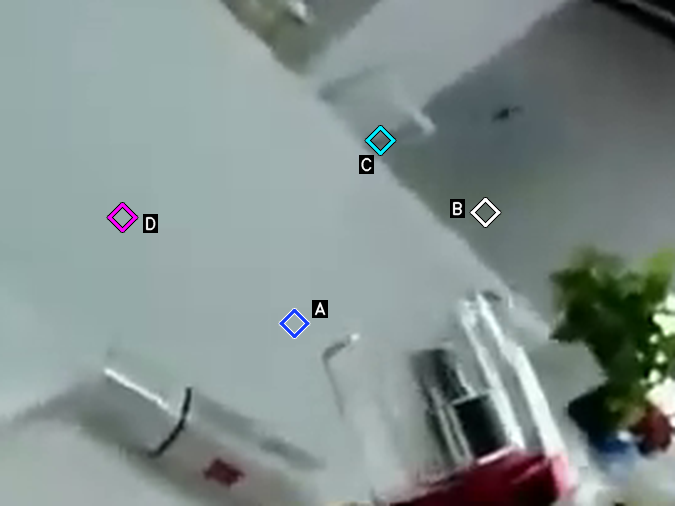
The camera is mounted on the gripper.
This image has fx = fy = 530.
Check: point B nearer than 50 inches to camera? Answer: No.
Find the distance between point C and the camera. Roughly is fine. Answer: 58 inches.
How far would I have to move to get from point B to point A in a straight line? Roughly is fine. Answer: 102 inches.
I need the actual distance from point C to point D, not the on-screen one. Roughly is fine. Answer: 48 inches.
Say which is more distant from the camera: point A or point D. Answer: Point A.
